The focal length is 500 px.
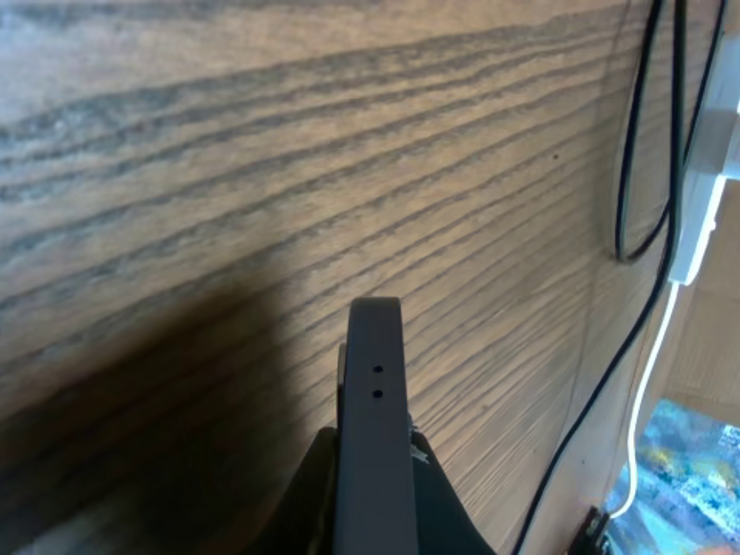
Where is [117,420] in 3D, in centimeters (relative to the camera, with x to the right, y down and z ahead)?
(-4.0, 2.3, 8.0)

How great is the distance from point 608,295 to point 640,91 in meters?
0.129

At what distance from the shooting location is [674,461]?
0.939m

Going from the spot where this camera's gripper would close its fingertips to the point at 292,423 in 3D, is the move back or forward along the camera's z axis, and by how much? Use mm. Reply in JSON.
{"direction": "forward", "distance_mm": 18}

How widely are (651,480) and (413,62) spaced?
3.683 feet

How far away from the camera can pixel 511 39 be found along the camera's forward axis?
0.453 ft

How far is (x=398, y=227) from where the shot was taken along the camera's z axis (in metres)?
0.122

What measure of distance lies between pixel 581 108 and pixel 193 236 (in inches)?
6.59

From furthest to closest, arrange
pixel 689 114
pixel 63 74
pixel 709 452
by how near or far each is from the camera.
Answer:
pixel 709 452
pixel 689 114
pixel 63 74

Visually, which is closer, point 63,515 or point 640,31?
point 63,515

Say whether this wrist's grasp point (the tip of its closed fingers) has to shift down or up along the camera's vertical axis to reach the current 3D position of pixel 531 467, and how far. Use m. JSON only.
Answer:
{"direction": "down", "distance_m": 0.077}

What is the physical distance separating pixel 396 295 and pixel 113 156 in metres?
0.078

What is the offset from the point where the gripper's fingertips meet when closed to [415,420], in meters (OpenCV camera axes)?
(0.013, 0.011, 0.062)

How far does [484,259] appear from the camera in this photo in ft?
0.538

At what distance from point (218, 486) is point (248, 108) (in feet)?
0.239

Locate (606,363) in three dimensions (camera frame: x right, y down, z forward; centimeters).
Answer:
(17.6, 6.4, 36.7)

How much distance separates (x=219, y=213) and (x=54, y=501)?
0.166 feet

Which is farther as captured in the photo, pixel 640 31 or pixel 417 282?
pixel 640 31

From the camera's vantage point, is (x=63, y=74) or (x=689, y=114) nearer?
(x=63, y=74)

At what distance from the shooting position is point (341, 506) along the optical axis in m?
0.065

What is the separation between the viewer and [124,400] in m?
0.080

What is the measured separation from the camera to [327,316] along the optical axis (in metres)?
0.112

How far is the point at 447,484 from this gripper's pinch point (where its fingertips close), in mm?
27

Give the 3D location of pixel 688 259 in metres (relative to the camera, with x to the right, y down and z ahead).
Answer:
(0.280, -0.016, 0.431)

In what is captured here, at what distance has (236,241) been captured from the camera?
0.288ft

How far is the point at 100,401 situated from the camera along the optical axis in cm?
7.7

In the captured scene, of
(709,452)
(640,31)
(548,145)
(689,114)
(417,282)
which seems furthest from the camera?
(709,452)
